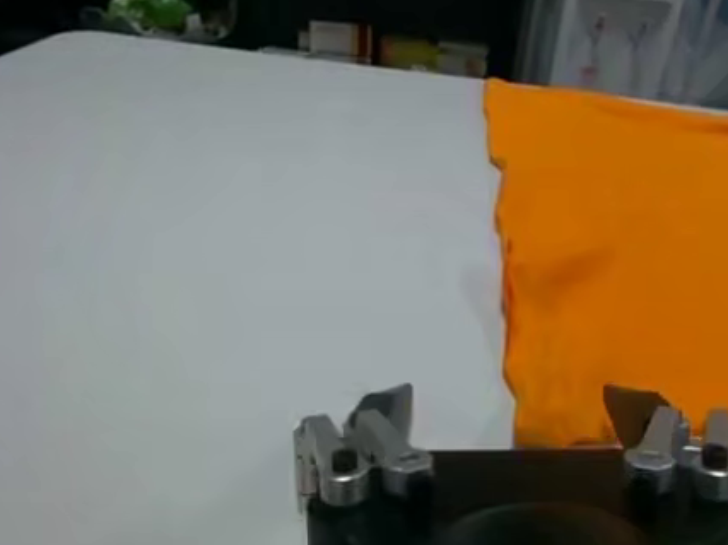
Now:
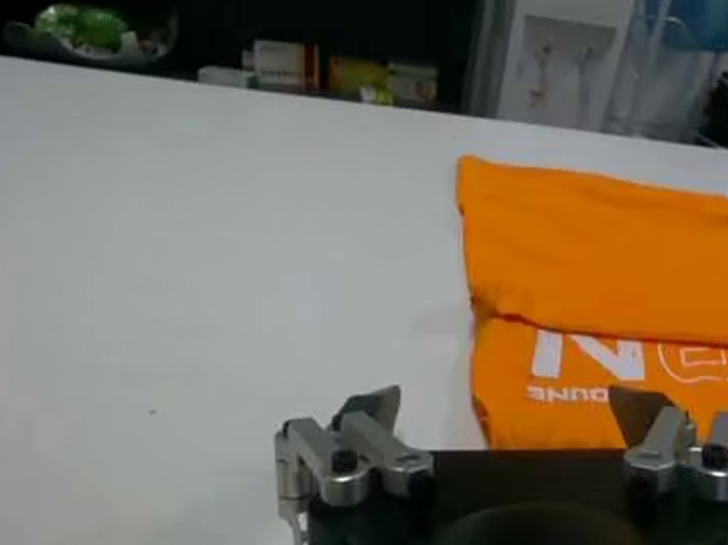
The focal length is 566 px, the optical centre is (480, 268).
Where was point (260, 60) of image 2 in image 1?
[316, 40]
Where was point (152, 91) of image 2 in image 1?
[240, 62]
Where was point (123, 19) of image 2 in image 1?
[188, 2]
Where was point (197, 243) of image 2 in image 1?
[301, 195]
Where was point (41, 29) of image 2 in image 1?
[114, 13]
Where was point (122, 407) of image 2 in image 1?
[259, 329]
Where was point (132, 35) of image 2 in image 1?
[196, 17]
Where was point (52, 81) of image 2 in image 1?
[151, 54]
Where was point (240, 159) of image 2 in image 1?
[328, 123]
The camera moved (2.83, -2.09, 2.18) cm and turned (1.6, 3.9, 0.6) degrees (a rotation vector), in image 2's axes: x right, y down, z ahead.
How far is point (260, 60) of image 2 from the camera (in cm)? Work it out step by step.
In image 1: (316, 40)
Lens distortion: small
Corrected for the turn = (316, 40) rotated by (-1.6, -3.9, -0.6) degrees = (273, 55)
Disparity in x = 273 − 260 = 13 px
Pixels from centre = 273 − 480 = -207 px
Depth = (focal length × move right − pixels from centre × move ahead) ÷ disparity = (566 × 2.83 − (-207) × 2.18) ÷ 13 = (1601.78 − (-451.26)) ÷ 13 = 2053.04 ÷ 13 = 157.9 cm
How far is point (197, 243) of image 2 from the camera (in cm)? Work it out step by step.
In image 1: (301, 195)
Lens distortion: small
Corrected for the turn = (301, 195) rotated by (-1.6, -3.9, -0.6) degrees = (258, 212)
Disparity in x = 258 − 197 = 61 px
Pixels from centre = 258 − 480 = -222 px
Depth = (focal length × move right − pixels from centre × move ahead) ÷ disparity = (566 × 2.83 − (-222) × 2.18) ÷ 61 = (1601.78 − (-483.96)) ÷ 61 = 2085.74 ÷ 61 = 34.2 cm
